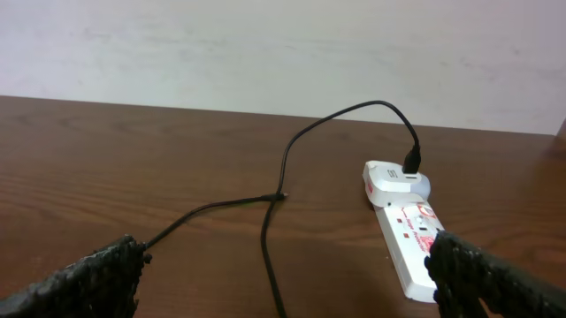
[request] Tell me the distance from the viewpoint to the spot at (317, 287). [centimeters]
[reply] Approximately 26.9 cm.
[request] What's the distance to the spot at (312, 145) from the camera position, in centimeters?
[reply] It's 52.4 cm away.
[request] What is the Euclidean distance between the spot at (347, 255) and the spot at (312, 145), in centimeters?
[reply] I'd say 25.4 cm.
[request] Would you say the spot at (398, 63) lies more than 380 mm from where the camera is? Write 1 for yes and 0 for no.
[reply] 1
